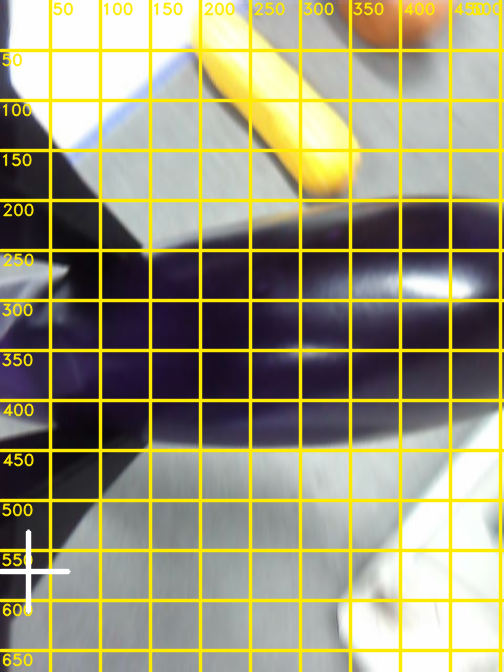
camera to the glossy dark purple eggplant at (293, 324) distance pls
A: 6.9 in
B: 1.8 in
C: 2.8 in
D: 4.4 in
C
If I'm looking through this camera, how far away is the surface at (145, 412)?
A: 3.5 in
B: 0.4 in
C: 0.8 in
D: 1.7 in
A
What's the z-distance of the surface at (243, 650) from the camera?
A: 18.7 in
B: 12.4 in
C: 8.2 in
B
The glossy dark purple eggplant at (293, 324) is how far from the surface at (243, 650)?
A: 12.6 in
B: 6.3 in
A
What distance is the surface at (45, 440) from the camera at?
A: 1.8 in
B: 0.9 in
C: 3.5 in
C
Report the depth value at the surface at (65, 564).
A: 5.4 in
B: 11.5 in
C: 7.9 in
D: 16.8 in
B
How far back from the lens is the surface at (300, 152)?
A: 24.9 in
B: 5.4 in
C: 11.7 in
C
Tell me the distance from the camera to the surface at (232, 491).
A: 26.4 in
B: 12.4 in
B
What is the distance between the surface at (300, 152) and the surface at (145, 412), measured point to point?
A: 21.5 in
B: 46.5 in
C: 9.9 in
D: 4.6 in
C
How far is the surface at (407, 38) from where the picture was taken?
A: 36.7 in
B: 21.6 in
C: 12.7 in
C
